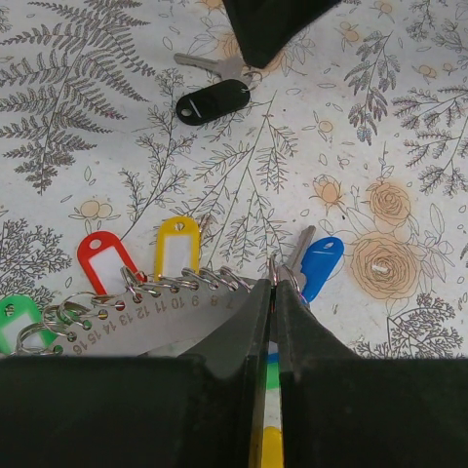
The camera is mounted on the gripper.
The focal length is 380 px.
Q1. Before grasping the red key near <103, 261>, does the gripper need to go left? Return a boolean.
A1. true

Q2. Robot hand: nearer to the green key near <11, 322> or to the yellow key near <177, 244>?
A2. the yellow key

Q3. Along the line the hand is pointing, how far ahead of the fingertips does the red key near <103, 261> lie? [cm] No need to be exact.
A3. 3 cm

